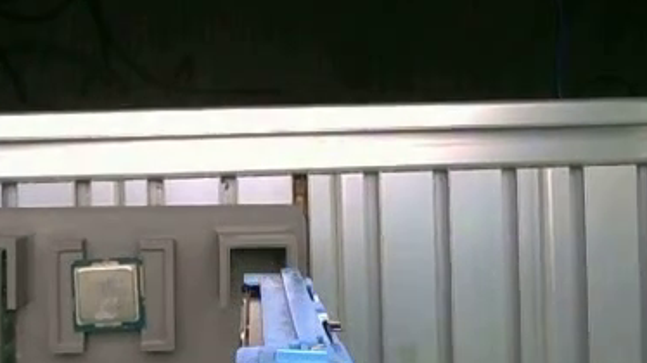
- The square silver processor chip: how wide, in inches? Number only.
= 1.3
